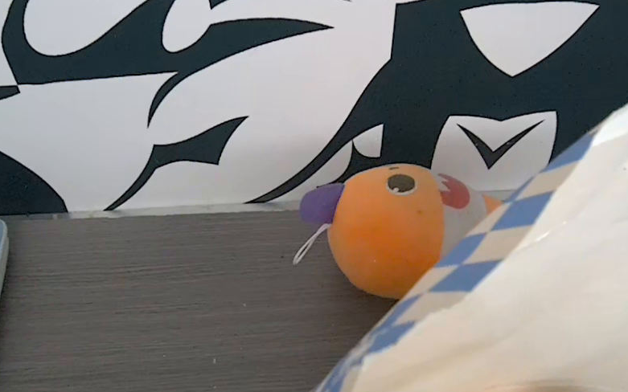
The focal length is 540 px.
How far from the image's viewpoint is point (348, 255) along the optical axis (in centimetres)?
40.9

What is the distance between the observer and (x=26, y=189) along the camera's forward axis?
0.53 meters

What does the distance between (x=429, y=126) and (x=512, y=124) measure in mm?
82

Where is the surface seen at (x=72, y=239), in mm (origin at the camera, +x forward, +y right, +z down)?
(505, -231, 40)

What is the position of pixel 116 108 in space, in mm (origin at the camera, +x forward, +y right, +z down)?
(494, -182, -74)

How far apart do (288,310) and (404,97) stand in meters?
0.22

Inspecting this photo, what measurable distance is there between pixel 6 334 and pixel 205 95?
0.839ft

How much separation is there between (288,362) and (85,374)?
15.8cm

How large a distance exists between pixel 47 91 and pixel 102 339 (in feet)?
0.70

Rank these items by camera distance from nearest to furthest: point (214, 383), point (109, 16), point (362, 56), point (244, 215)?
point (214, 383)
point (109, 16)
point (362, 56)
point (244, 215)

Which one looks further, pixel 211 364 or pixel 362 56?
pixel 362 56

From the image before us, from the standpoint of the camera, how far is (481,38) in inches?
19.18

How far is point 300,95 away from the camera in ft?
1.65

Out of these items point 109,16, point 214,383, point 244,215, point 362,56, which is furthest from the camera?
point 244,215

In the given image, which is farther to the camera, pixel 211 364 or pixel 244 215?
pixel 244 215

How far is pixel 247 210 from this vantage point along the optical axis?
1.757 feet

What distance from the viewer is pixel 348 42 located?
0.48m

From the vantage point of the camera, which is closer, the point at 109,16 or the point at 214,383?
the point at 214,383

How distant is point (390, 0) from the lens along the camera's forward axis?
0.46 metres

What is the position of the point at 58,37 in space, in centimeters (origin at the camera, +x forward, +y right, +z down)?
(45.1, -21.4, -12.3)

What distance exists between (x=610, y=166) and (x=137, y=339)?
373 millimetres

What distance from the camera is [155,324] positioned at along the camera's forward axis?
0.44 metres

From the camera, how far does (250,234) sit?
51.2 cm
